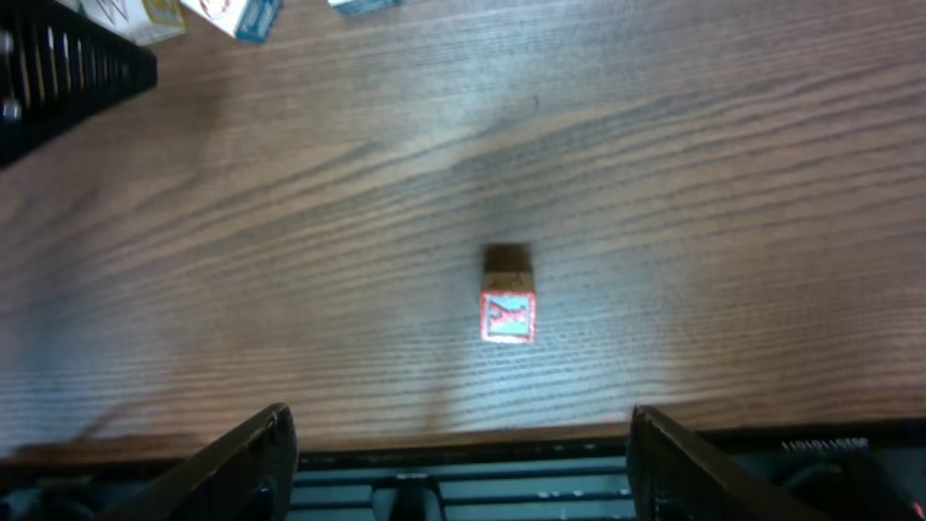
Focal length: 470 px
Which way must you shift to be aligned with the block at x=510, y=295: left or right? right
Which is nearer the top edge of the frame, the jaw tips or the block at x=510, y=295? the block at x=510, y=295
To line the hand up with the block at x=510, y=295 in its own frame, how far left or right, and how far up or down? right: 0.026 meters and down: 0.051 meters
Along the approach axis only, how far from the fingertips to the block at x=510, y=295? 0.147 meters
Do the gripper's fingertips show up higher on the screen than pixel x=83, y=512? yes
